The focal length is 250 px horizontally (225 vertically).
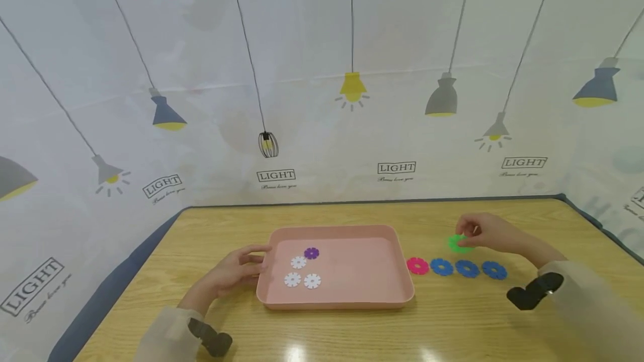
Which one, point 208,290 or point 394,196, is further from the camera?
point 394,196

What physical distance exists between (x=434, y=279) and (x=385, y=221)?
0.175 m

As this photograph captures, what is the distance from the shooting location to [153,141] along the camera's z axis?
1.843 feet

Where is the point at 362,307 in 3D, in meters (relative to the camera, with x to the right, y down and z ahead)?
(0.072, 0.245, 0.441)

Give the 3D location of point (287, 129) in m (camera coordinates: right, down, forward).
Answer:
(-0.073, -0.126, 0.552)

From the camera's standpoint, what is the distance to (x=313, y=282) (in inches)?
18.96

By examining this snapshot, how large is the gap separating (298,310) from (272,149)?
36.2 cm

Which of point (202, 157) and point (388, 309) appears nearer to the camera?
point (388, 309)

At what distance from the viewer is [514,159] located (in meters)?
0.587

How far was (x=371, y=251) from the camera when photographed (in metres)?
0.533

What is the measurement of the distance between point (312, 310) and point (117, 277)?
0.415 m

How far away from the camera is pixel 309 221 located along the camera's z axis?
2.065ft

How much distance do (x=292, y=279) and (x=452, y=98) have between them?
1.696 ft

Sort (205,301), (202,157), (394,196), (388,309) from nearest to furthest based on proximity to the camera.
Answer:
(205,301)
(388,309)
(202,157)
(394,196)

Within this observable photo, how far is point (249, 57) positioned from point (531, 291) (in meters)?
0.610

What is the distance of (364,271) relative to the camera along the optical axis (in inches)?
19.48

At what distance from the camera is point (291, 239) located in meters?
0.575

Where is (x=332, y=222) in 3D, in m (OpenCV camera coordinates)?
(0.027, 0.112, 0.620)

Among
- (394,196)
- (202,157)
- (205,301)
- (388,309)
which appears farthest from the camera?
(394,196)

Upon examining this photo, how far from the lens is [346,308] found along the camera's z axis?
443mm

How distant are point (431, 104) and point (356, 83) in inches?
6.53

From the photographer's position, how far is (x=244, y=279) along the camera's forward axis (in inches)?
18.47

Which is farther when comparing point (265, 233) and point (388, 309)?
point (265, 233)
